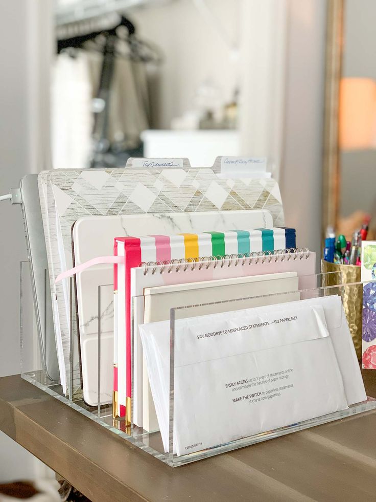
- how far apart the white envelope near (250, 363) and the pink ribbon bookmark near (88, 265)
(Unit: metres)
- Around 0.202 metres.
- how far apart the point at (46, 152) and the white spiral binding near (225, 260)
(Unit: metres)
- Around 0.430 metres.
- how far apart the point at (294, 361) and the point at (263, 313)
(Unit: metres)
- Around 0.061 metres.
- Depth of the white spiral binding from the viewer? (Unit: metres)
- Roughly 1.005 metres from the viewpoint.
- The point at (263, 313) is less than 1.2 metres from camera, true? Yes or no?
- Yes
- I want to know how far the pink ribbon bookmark is from the camera. (Unit: metres)
- About 0.961 metres from the camera.
